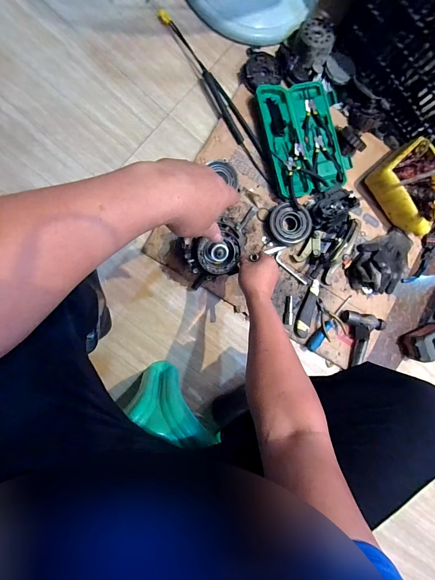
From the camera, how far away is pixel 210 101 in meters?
0.751

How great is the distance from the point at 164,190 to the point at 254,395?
31.2cm

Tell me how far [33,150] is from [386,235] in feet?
3.170

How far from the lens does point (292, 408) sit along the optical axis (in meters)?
0.375

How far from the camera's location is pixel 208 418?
72.7cm

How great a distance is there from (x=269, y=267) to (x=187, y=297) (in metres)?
0.281

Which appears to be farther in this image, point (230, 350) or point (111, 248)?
point (230, 350)

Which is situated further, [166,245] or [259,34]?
[259,34]

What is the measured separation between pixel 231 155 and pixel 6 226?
675mm

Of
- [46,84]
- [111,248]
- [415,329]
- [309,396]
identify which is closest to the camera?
[111,248]

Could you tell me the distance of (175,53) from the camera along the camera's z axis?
29.66 inches

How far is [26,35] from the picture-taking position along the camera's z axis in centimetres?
70.1

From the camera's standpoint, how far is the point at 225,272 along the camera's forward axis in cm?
59.4

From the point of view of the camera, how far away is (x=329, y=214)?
72.8 centimetres

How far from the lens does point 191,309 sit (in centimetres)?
74.8

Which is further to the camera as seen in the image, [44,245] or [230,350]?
[230,350]

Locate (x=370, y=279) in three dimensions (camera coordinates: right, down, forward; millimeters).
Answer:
(409, -27, 768)

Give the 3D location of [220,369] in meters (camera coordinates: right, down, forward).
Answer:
(0.009, 0.211, 0.759)

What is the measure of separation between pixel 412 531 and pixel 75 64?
1.652 metres

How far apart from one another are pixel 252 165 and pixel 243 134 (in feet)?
0.278

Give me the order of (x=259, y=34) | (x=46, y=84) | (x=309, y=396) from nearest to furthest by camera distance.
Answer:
(x=309, y=396) → (x=46, y=84) → (x=259, y=34)

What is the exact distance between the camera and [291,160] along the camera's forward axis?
75.1cm

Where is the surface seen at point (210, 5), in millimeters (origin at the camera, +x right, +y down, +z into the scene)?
(-19, -744, 751)
